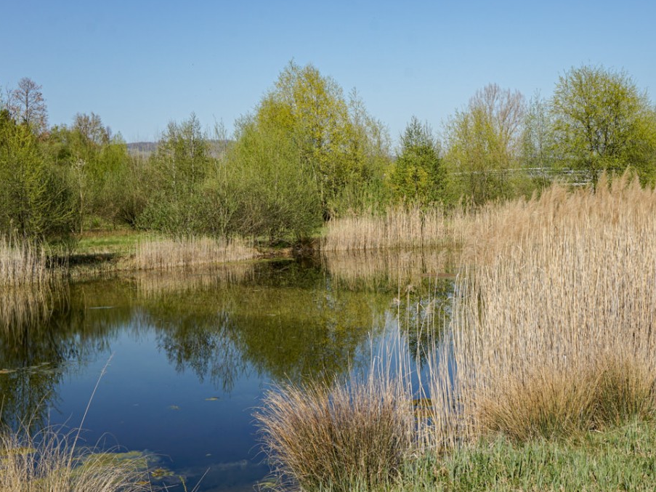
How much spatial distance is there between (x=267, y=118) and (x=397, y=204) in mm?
11881

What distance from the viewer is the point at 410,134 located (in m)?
28.1

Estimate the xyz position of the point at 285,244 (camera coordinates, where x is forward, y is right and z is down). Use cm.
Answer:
(2865, -179, -7)

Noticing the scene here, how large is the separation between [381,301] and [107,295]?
7618 millimetres

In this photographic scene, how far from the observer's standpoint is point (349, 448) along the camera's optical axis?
5079mm

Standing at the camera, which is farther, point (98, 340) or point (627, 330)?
point (98, 340)

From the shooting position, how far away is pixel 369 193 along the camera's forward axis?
2806cm

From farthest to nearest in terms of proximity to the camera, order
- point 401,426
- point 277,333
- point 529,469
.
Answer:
point 277,333
point 401,426
point 529,469

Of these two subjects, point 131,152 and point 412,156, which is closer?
point 412,156

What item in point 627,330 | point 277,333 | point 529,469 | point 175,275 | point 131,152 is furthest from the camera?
point 131,152

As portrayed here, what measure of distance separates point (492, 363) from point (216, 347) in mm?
6884

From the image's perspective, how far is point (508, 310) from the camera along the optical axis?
6.53 metres

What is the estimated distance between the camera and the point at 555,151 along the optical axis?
83.5 feet

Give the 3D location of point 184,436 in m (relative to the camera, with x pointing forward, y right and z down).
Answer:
(7.91, -1.64, 2.20)

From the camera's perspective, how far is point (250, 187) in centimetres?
2563

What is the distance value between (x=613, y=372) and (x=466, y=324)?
58.0 inches

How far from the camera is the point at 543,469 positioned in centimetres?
461

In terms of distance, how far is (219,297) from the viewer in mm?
17361

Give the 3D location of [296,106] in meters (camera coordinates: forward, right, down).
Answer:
(33.97, -1.55, -7.12)

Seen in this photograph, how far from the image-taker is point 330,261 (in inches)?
951

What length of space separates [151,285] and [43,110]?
29019 mm

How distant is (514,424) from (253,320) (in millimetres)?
9000

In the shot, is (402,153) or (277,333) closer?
(277,333)
